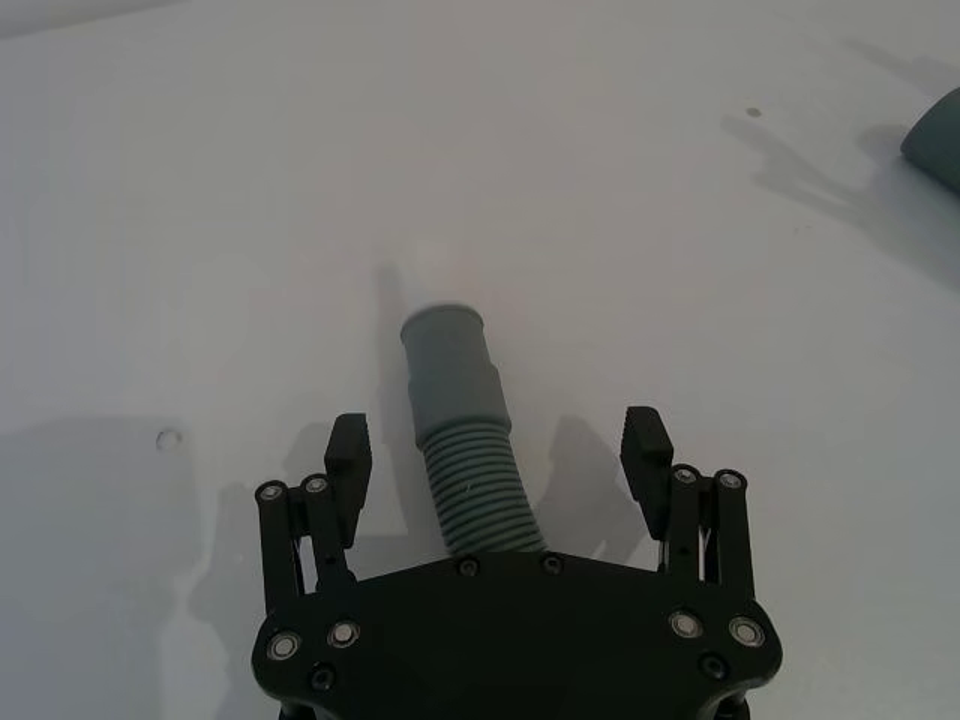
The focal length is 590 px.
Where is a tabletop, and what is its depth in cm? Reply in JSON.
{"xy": [182, 225], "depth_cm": 20.3}
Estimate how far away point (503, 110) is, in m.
0.242
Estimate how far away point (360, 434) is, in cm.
15.9
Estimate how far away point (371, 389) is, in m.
0.187
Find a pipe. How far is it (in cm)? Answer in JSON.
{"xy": [477, 486], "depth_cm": 15.4}
